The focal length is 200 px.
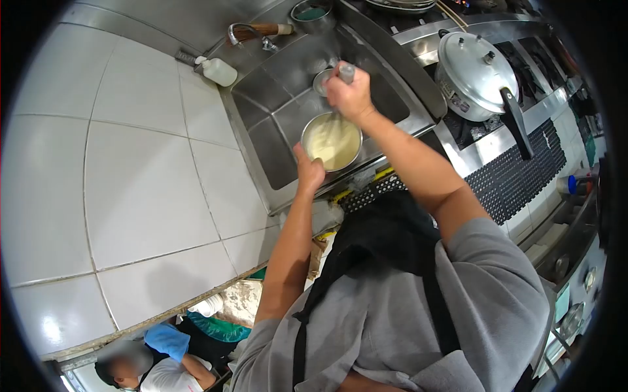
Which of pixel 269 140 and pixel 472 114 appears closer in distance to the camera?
pixel 472 114

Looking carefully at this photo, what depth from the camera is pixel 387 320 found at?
17.5 centimetres

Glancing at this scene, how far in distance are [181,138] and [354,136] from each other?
18.56 inches

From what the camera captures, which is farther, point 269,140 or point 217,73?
point 269,140

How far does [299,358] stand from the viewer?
0.188 m

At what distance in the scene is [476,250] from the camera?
16.6cm

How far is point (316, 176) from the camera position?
466 mm

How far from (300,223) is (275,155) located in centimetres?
53.7

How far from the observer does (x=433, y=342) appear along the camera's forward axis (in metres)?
0.119

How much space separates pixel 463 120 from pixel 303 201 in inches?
21.58

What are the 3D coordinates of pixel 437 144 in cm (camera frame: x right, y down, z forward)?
(40.5, -18.5, 50.3)

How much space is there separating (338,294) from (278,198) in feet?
1.495

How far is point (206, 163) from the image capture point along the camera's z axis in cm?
50.0

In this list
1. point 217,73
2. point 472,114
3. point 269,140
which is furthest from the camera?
point 269,140

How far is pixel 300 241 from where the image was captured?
0.447 m

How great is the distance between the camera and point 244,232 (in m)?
0.523

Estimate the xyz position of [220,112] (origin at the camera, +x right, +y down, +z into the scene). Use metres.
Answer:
(-0.326, -0.352, 0.664)

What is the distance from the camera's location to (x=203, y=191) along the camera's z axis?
45.0 cm

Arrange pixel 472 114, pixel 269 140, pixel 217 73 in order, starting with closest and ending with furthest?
1. pixel 472 114
2. pixel 217 73
3. pixel 269 140

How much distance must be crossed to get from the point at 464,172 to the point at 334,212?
0.888 m

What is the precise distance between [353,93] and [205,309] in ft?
2.491

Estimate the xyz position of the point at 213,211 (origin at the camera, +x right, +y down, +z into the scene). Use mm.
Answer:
(-225, 16, 456)
